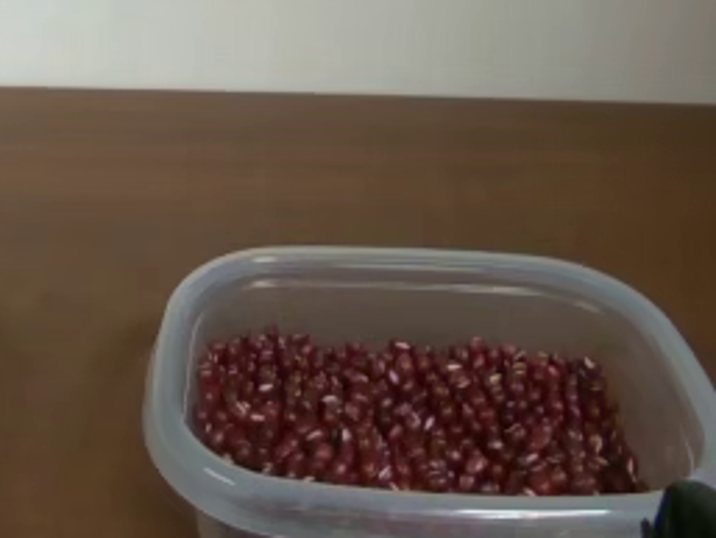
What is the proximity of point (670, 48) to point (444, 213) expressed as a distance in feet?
0.770

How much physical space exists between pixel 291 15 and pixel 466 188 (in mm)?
173

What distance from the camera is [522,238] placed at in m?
0.485

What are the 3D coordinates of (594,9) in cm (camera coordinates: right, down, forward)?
(15.2, -17.0, 60.7)

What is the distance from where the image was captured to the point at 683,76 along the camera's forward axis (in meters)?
0.639

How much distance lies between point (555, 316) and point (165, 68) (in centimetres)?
37.2

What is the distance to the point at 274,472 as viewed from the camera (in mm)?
272

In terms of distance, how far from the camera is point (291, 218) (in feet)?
1.578

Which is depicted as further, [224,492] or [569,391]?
[569,391]

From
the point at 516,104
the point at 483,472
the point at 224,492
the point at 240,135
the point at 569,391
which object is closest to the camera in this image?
the point at 224,492

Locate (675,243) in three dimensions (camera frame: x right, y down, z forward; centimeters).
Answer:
(16.0, -1.4, 49.4)

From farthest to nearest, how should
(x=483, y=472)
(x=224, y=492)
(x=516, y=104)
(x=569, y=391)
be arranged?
(x=516, y=104) → (x=569, y=391) → (x=483, y=472) → (x=224, y=492)

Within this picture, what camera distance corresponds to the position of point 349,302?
323 millimetres

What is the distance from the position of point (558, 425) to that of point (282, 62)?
0.374m

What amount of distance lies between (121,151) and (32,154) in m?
0.053

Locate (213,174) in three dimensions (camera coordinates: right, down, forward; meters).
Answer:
(-0.084, -0.055, 0.515)

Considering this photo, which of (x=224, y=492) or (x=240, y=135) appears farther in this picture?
(x=240, y=135)

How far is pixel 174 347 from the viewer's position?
0.270 meters

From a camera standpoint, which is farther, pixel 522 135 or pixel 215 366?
pixel 522 135

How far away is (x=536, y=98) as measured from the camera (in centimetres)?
63.9

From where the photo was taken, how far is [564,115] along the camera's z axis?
0.620m

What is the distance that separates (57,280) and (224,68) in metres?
0.243

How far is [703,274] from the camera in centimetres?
47.3
